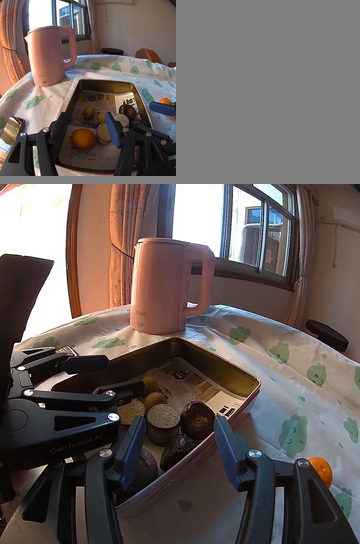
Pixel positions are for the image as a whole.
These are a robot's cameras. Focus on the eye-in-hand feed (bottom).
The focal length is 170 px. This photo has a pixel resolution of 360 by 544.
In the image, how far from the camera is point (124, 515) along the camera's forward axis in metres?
0.079

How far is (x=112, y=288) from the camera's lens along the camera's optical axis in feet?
2.789

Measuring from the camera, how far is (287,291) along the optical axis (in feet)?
5.487

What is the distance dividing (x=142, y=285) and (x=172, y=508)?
1.220ft

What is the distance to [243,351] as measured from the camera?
31.8cm

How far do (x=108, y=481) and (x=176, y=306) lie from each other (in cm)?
34.9

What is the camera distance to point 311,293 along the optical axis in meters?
1.676

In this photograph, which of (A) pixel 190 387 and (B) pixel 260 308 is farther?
(B) pixel 260 308

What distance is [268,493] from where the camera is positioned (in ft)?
0.149

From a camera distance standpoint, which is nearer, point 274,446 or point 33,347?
point 274,446

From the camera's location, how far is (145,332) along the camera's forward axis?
374 millimetres

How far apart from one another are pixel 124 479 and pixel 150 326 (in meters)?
0.335

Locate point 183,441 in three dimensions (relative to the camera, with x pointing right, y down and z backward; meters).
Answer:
(0.002, 0.063, -0.129)

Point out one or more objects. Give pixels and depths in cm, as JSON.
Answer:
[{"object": "desk", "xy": [302, 384], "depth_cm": 24.9}]

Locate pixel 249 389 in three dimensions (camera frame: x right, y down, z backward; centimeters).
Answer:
(8.7, 3.1, -20.1)

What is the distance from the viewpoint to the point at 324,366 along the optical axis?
25.2 cm

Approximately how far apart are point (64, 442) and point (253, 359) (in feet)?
1.010

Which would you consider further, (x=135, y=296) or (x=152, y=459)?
(x=135, y=296)
